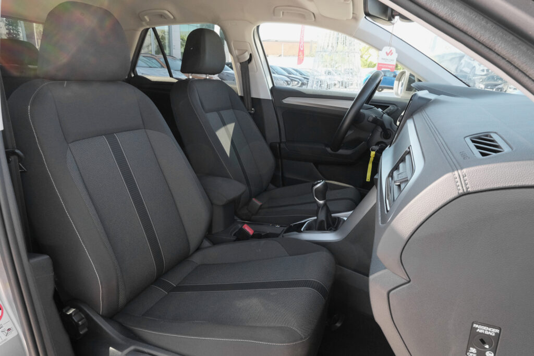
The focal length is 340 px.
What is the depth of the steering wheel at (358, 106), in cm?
143.7
